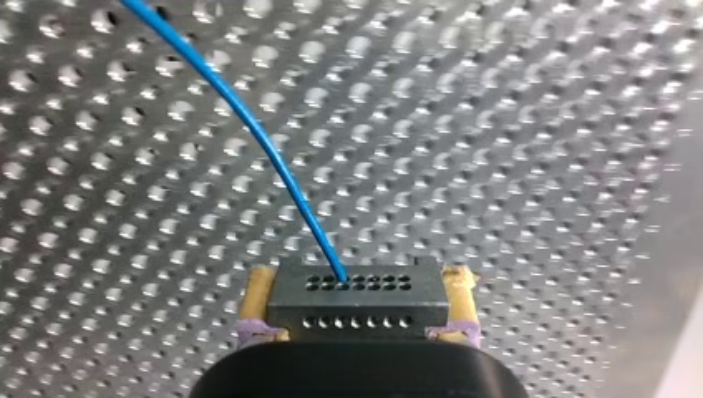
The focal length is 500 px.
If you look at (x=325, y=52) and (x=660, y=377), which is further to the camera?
(x=660, y=377)

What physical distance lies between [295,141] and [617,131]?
0.158 m

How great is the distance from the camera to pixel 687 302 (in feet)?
1.052

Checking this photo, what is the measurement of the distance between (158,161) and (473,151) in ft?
0.494

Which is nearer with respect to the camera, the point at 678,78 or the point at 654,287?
the point at 678,78

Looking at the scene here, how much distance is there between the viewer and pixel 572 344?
336 mm

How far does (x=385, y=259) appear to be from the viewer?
0.281 meters

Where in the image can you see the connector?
(360, 291)

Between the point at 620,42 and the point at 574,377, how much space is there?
0.779ft

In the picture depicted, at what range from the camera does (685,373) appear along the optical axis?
1.192ft

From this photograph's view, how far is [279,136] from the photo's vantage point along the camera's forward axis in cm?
23.2

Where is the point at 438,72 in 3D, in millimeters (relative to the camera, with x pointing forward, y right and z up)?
(222, 38, 63)

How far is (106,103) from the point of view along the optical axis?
8.50 inches

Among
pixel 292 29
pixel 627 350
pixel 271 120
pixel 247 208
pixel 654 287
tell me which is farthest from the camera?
pixel 627 350

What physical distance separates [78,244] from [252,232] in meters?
0.087

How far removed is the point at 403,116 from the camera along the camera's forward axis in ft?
0.761

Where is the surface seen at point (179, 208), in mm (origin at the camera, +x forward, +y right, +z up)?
(249, -86, 2)

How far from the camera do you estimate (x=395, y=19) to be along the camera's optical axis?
0.208 metres
